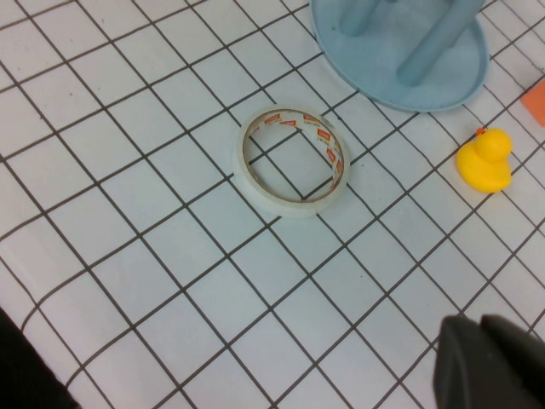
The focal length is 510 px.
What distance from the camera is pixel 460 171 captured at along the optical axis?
455mm

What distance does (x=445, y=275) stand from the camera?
1.360 feet

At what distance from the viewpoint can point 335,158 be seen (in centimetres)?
41.7

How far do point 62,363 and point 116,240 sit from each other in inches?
3.32

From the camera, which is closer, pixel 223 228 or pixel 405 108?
pixel 223 228

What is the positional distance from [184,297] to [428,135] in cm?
26.6

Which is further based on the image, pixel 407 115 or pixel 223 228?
pixel 407 115

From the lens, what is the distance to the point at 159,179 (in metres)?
0.38

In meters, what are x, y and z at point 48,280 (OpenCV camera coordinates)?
(-0.140, 0.045, 0.333)

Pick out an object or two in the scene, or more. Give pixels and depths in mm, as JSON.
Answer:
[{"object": "tape roll", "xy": [295, 160], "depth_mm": 417}]

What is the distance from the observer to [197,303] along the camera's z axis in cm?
35.2

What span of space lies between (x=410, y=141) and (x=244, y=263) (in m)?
0.20

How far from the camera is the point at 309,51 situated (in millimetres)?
466

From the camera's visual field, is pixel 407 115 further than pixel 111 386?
Yes

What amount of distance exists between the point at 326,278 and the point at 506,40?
1.142 feet

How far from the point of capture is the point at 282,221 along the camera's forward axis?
0.39 meters

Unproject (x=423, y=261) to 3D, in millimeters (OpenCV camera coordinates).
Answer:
(127, 41, 414)

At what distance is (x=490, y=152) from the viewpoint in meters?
0.43
